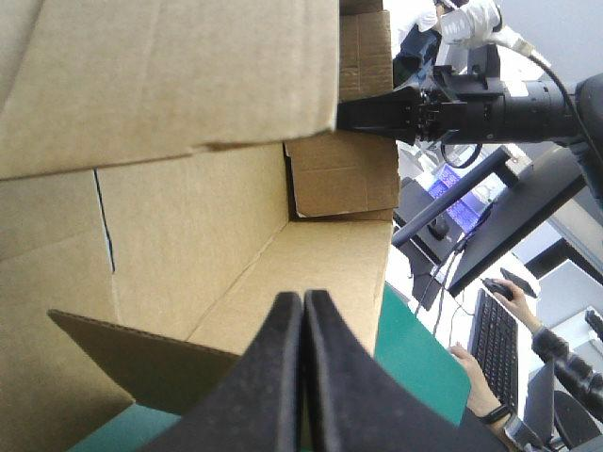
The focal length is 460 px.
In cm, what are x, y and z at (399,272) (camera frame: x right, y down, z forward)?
(22.8, 15.6, 103.9)

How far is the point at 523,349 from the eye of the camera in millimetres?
1214

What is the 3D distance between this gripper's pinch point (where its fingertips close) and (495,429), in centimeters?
94.2

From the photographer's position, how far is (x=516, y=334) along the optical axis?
1256 mm

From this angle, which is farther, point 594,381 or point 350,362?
point 594,381

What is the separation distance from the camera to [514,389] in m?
1.040

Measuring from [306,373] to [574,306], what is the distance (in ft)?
8.589

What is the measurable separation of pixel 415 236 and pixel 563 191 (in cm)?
48.2

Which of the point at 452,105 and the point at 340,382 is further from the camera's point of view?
the point at 452,105

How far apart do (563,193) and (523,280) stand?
0.966 metres

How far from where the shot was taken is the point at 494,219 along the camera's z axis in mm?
1004

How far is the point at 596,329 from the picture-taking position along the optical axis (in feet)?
6.916

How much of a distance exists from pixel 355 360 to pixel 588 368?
5.109 ft

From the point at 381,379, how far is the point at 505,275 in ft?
5.345

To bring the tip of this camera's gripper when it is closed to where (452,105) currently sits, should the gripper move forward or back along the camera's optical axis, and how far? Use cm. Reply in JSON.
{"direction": "forward", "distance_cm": 27.9}

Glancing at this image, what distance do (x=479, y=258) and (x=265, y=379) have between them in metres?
0.860

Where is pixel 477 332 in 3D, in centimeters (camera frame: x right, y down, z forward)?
(42.5, 30.9, 111.3)

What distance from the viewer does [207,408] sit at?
0.226 ft

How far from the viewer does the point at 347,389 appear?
74mm

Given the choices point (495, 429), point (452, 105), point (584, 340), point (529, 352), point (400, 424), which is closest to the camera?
point (400, 424)

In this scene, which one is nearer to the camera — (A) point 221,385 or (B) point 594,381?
(A) point 221,385

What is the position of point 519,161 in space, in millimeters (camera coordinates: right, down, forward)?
(514, -96, 1089)

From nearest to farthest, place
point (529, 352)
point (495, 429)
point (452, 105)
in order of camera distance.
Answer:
1. point (452, 105)
2. point (495, 429)
3. point (529, 352)

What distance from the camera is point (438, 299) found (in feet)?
3.529

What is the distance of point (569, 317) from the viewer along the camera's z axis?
2314 millimetres

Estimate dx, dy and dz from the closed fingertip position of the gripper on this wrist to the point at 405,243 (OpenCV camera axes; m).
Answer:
(0.267, 0.070, 1.043)
